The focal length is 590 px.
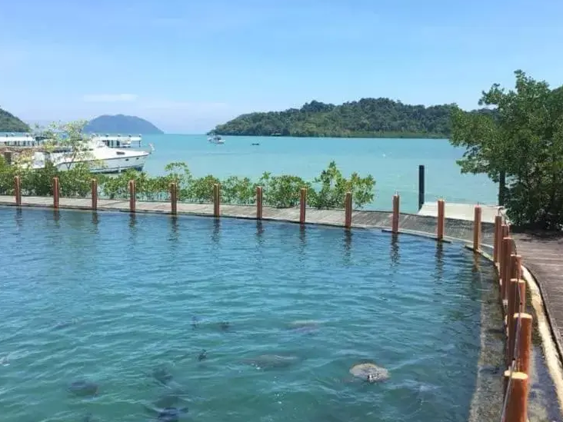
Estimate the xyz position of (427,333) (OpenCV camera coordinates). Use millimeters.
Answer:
(2857, 2412, 11406)

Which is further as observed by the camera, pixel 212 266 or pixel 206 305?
pixel 212 266

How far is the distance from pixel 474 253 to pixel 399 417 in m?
10.9

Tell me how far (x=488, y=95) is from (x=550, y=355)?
1381 centimetres

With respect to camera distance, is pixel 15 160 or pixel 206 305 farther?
pixel 15 160

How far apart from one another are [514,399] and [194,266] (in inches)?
510

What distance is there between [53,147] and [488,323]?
89.1 feet

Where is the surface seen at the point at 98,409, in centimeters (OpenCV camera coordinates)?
(-264, 287, 867)

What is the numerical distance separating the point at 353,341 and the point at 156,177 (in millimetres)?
22320

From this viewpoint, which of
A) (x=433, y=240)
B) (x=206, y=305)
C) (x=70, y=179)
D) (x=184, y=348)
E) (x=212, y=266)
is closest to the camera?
(x=184, y=348)

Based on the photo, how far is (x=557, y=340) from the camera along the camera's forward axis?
8.82 m

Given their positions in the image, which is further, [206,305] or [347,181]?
[347,181]

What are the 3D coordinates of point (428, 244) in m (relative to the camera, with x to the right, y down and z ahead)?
(4.93, 1.14, 19.55)

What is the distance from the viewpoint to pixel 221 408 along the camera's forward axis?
28.4 feet

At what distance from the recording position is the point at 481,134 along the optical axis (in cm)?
1968

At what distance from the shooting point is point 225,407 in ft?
28.5

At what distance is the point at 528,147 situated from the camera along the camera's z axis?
18298 millimetres

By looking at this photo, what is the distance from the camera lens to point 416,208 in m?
38.3

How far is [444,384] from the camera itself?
9.13m

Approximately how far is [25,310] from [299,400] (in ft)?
24.3

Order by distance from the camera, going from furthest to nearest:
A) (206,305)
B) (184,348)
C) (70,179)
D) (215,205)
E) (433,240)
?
(70,179), (215,205), (433,240), (206,305), (184,348)

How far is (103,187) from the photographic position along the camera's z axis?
32.1 m

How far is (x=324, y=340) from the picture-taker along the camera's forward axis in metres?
11.2
